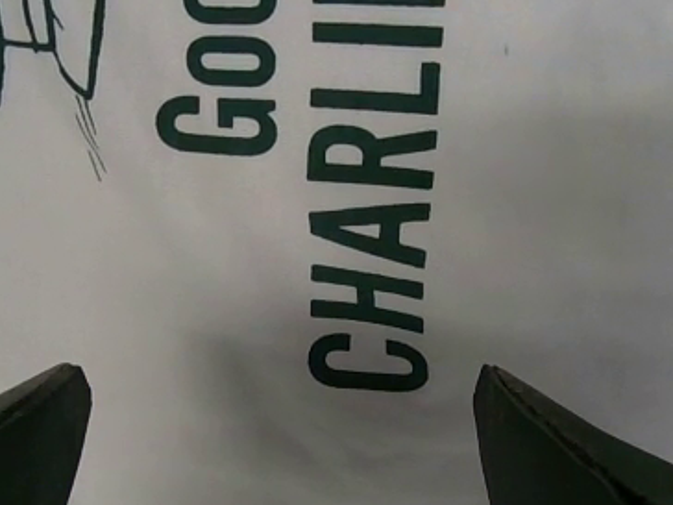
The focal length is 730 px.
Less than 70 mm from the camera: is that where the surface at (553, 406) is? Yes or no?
No.
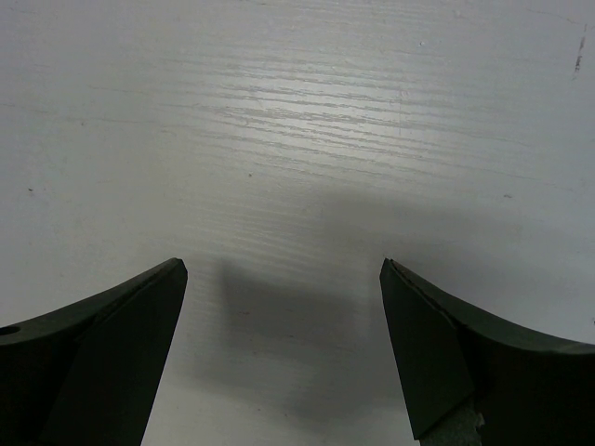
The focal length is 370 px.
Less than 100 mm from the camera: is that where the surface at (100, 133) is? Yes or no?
No.
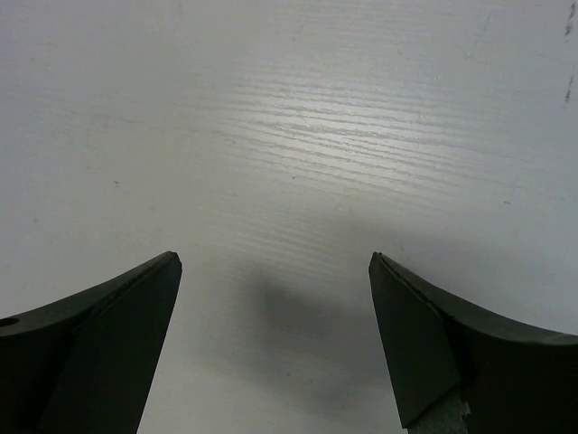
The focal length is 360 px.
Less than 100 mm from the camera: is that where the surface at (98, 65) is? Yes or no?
No.
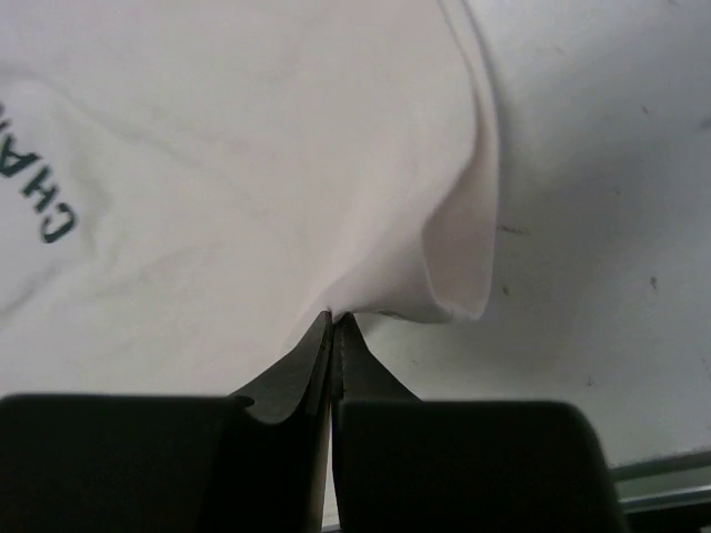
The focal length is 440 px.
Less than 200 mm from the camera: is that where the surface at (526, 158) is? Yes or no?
Yes.
